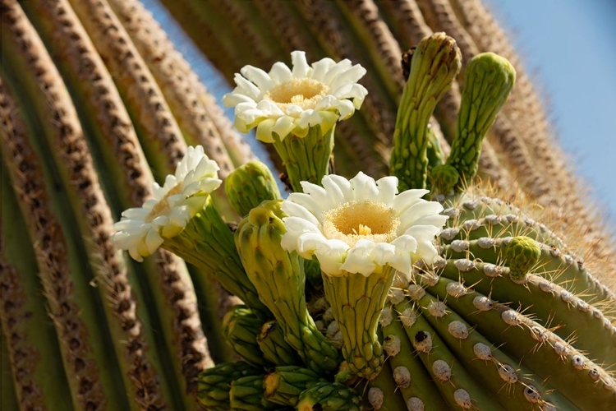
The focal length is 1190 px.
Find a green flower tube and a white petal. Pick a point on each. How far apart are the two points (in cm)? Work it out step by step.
Green flower tube: pixel (282, 284), depth ≈ 67.6 cm
White petal: pixel (299, 212), depth ≈ 63.0 cm
Offset across the image ≈ 4.3 cm
Depth offset = 67.6 - 63.0 = 4.6 cm
Straight-line distance = √(offset across the image² + depth offset²) = √(4.3² + 4.6²) = 6.3 cm
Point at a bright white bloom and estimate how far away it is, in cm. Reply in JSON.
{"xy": [360, 225], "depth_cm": 63.6}
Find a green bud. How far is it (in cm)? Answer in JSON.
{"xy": [420, 107], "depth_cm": 78.2}
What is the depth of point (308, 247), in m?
0.61
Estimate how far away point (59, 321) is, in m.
0.89
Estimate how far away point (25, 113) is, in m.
0.98
